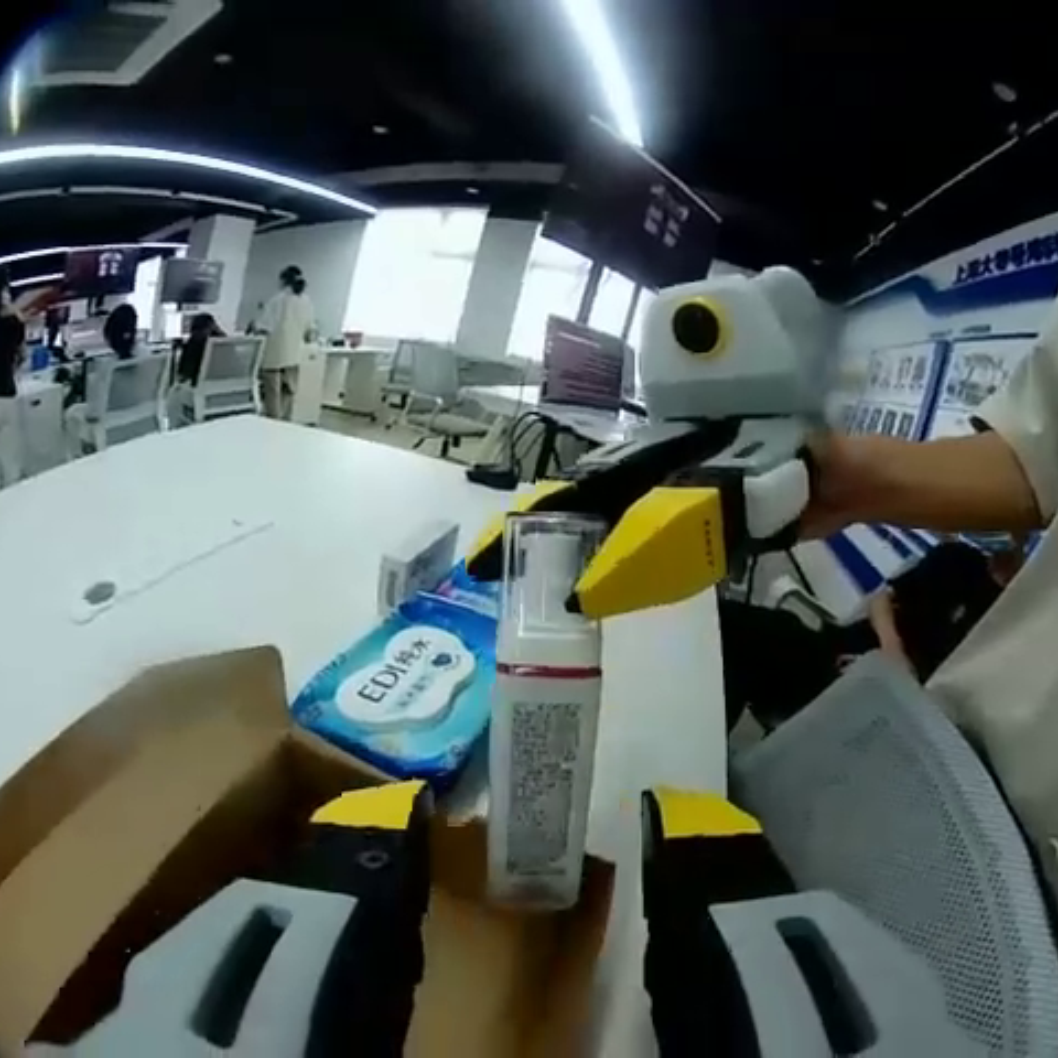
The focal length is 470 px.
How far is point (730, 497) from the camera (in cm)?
12.5
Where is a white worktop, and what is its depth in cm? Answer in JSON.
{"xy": [144, 563], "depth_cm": 37.7}
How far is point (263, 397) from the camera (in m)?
2.866
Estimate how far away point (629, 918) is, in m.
0.210
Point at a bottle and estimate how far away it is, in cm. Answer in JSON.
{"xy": [541, 717], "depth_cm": 11.0}
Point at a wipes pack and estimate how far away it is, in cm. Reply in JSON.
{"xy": [393, 688], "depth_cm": 28.3}
